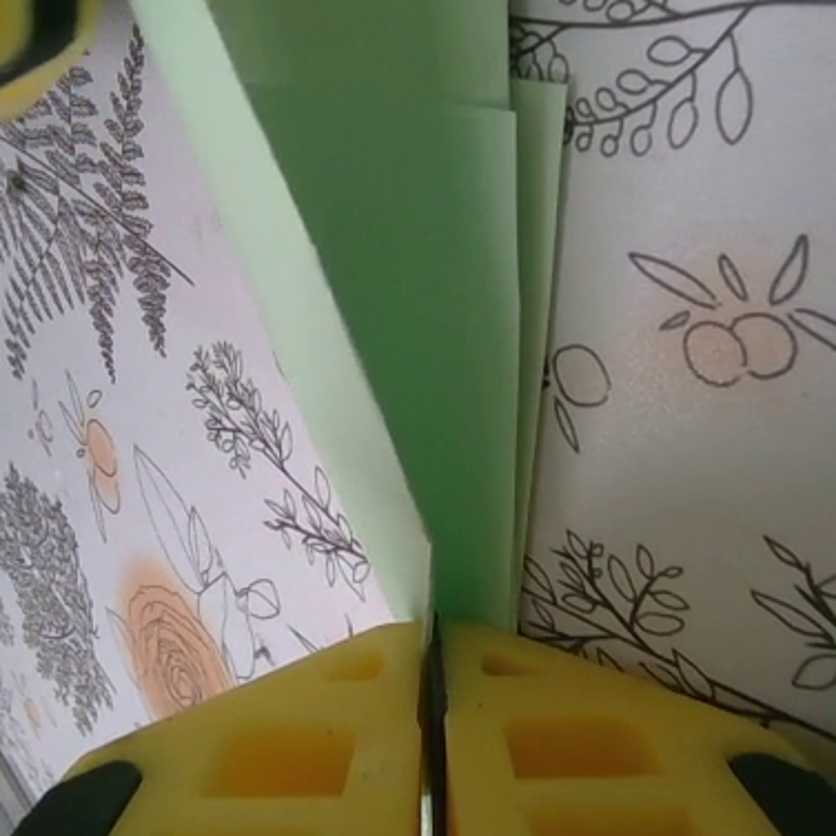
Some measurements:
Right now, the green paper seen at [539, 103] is 2.3 in from the gripper tips.
